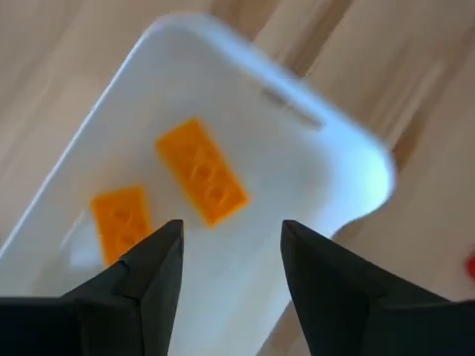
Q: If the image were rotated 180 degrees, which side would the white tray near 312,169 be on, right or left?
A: left
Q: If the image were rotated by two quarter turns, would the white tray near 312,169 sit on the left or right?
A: left
